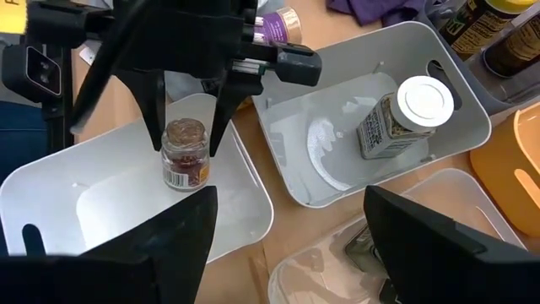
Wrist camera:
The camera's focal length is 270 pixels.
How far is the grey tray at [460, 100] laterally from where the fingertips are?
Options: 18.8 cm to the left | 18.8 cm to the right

18.8 cm to the right

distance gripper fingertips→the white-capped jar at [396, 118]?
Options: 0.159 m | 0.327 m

0.159 m

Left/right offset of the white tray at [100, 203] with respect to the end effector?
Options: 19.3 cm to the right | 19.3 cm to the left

19.3 cm to the left

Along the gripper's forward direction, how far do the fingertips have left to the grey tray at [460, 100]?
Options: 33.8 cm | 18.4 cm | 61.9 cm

18.4 cm

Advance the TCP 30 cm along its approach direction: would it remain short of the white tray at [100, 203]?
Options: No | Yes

No

